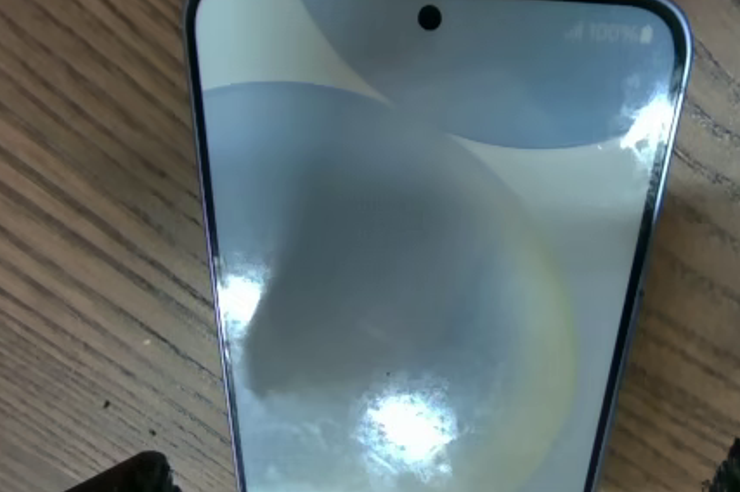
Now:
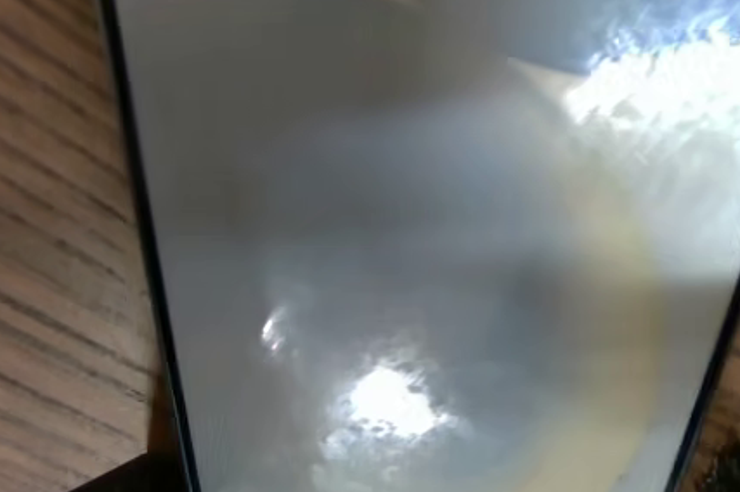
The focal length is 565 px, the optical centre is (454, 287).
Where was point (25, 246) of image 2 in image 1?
[195, 242]
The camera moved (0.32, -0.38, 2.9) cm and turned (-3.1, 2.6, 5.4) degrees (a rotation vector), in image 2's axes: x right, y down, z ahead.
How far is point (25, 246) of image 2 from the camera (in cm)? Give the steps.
In image 1: (195, 242)
Lens distortion: small
Corrected for the turn = (195, 242) rotated by (3.1, -2.6, -5.4) degrees = (157, 236)
Shift in x = 157 - 25 = 132 px
Pixels from centre = 157 - 454 = -297 px
Depth = (focal length × move right - pixels from centre × move ahead) / shift = (565 × 0.32 - (-297) × 2.9) / 132 = (180.8 - (-861.3)) / 132 = 1042.1 / 132 = 7.9 cm
